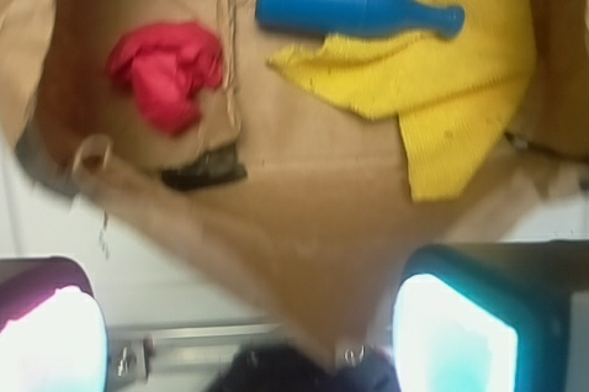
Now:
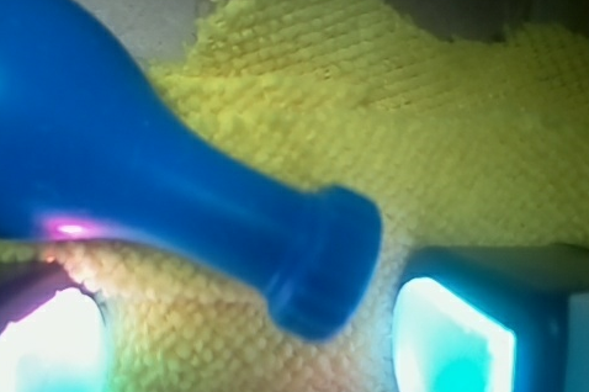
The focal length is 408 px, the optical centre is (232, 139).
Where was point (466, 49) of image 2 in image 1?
out of view
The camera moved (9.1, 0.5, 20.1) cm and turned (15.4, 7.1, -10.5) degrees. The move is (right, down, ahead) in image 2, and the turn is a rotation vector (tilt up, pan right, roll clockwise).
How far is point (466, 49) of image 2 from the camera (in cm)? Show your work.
Match in image 1: out of view, so can't triangulate
Estimated depth ≈ 7.2 cm
